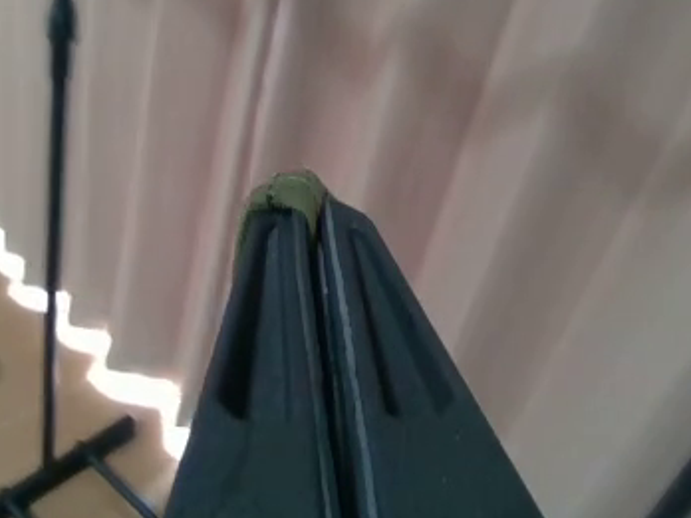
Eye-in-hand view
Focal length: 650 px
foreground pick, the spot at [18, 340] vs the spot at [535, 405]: spot at [535, 405]
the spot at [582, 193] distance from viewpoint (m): 0.72
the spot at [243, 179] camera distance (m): 0.94
